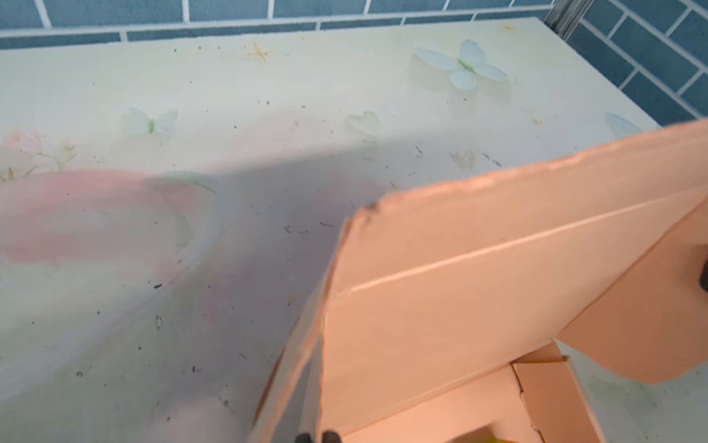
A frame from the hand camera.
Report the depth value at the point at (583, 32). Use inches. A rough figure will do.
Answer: Approximately 26 in
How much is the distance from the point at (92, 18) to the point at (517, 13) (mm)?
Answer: Approximately 585 mm
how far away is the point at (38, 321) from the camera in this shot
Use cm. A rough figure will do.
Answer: Approximately 21 cm
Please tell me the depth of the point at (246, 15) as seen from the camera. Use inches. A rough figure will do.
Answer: Approximately 17 in
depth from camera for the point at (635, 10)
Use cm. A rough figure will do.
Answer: Approximately 60 cm
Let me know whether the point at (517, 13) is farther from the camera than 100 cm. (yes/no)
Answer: No
